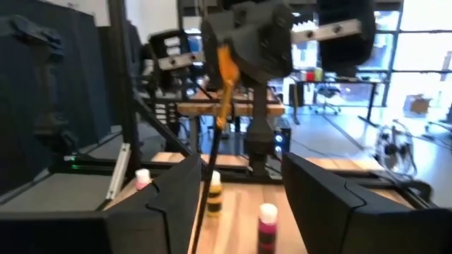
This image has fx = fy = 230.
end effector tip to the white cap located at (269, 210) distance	0.298 m
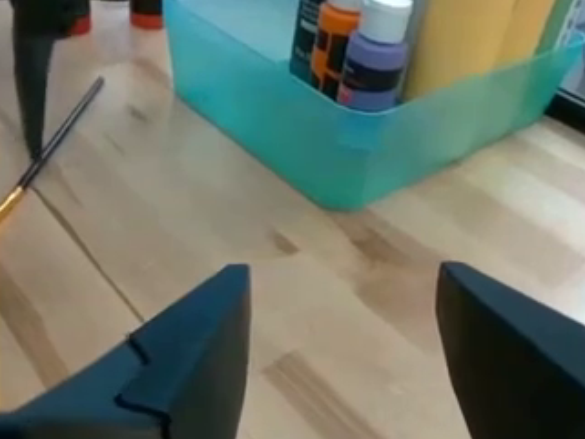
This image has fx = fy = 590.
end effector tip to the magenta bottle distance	0.237 m
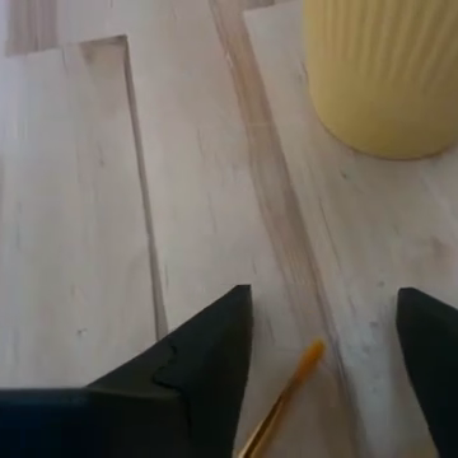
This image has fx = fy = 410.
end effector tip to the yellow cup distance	0.060 m
